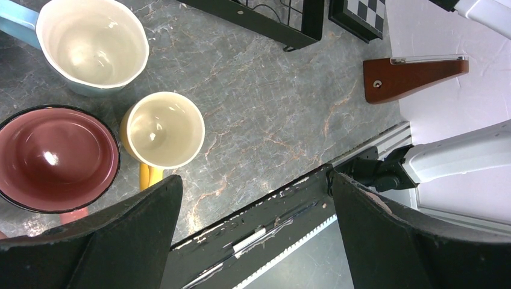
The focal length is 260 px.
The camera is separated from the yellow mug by 0.36 metres.
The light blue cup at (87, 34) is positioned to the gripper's left.
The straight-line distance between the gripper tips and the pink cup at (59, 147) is 0.26 metres.
